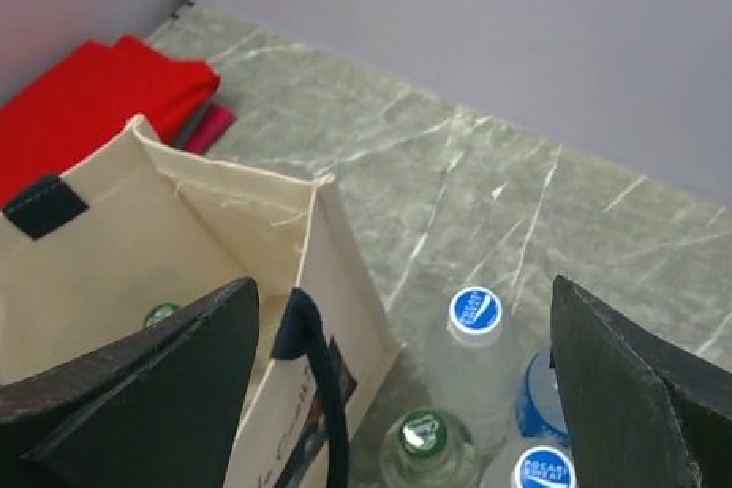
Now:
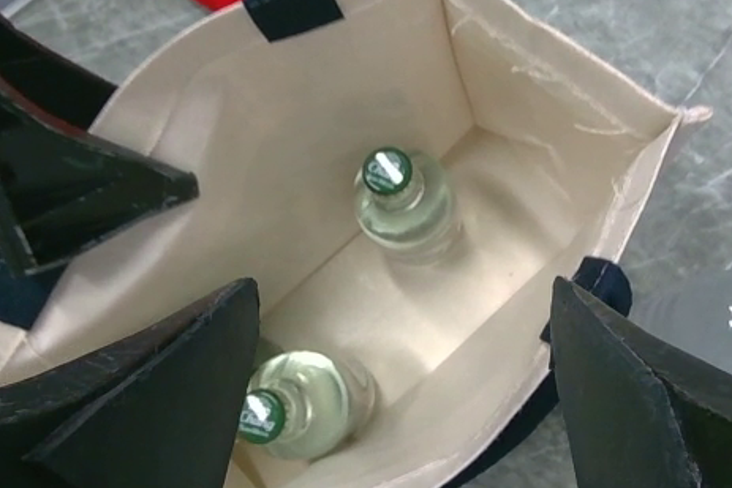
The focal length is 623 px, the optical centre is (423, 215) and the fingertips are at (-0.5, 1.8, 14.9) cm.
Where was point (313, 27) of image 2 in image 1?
[67, 221]
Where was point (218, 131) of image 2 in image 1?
[9, 329]
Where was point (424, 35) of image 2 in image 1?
[168, 213]
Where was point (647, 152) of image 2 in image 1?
[311, 216]
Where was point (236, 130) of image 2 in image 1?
[27, 328]
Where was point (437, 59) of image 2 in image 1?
[191, 232]
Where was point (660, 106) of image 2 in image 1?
[305, 184]
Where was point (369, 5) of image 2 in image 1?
[107, 194]
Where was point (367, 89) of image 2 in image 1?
[137, 270]
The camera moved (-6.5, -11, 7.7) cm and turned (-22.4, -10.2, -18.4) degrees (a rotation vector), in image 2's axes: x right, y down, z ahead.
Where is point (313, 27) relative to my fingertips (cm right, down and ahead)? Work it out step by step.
In image 1: (67, 221)
Lens distortion: small
Without the rotation = (67, 221) rotated by (22.4, 10.2, 18.4) degrees = (228, -124)
Parallax in y = -124 - 27 = -151 px
Pixels from centre = -124 - 215 = -339 px
Depth = (focal length × move down - pixels from centre × move ahead) / parallax = (623 × (-11) - (-339) × 7.7) / (-151) = (-6853 - (-2610.3)) / (-151) = -4242.7 / (-151) = 28.1 cm
Right of the camera = (x - centre x) × depth / focal length = (313 - 423) × 28.1 / 623 = -5.0 cm
Down from the camera = (y - centre y) × depth / focal length = (27 - 215) × 28.1 / 623 = -8.5 cm
From the fingertips = (right, down, depth) - fingertips = (-5.0, -8.5, 28.1) - (-0.5, 1.8, 14.9) = (-4.5, -10.3, 13.2) cm
Would the fingertips close on that exact spot? no
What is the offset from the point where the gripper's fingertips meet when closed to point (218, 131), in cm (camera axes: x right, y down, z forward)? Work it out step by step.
In image 1: (9, 329)
Lens distortion: small
Without the rotation = (9, 329) rotated by (22.4, 10.2, 18.4) degrees = (163, -27)
Parallax in y = -27 - 131 = -158 px
Pixels from centre = -27 - 215 = -242 px
Depth = (focal length × move down - pixels from centre × move ahead) / parallax = (623 × (-11) - (-242) × 7.7) / (-158) = (-6853 - (-1863.4)) / (-158) = -4989.6 / (-158) = 31.6 cm
Right of the camera = (x - centre x) × depth / focal length = (218 - 423) × 31.6 / 623 = -10.4 cm
Down from the camera = (y - centre y) × depth / focal length = (131 - 215) × 31.6 / 623 = -4.3 cm
From the fingertips = (right, down, depth) - fingertips = (-10.4, -4.3, 31.6) - (-0.5, 1.8, 14.9) = (-9.9, -6.1, 16.7) cm
Would the fingertips close on that exact spot? no
